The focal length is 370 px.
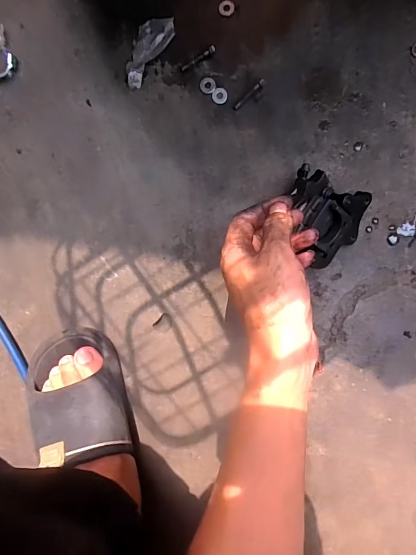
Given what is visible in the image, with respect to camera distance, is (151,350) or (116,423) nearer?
(116,423)

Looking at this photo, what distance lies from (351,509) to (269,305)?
1.116 feet

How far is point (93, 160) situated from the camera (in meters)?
0.453

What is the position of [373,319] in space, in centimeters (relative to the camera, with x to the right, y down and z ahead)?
(19.9, 5.0, 44.4)

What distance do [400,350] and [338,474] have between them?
166 mm

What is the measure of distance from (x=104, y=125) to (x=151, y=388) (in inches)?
12.80

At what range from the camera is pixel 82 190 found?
1.496 ft

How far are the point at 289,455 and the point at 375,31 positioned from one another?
464 millimetres

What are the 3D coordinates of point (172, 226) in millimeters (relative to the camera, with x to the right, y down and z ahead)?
(-43, -61, 451)

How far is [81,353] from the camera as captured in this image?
429 mm

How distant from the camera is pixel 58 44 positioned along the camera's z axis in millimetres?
449

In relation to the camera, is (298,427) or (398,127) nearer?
(298,427)

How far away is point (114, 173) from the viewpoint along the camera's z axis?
1.484ft

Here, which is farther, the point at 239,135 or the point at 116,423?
the point at 239,135

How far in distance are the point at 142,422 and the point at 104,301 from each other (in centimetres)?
15.7

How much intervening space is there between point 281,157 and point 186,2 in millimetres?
214

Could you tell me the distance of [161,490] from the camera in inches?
17.49

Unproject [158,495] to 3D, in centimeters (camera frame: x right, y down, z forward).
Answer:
(-5.9, 26.1, 44.3)

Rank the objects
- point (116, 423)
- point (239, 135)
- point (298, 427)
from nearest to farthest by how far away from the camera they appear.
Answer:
point (298, 427) < point (116, 423) < point (239, 135)

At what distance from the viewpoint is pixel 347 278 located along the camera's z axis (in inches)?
17.47

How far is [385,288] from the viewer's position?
443 millimetres

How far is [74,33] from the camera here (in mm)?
447

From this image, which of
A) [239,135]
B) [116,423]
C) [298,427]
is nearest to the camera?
[298,427]
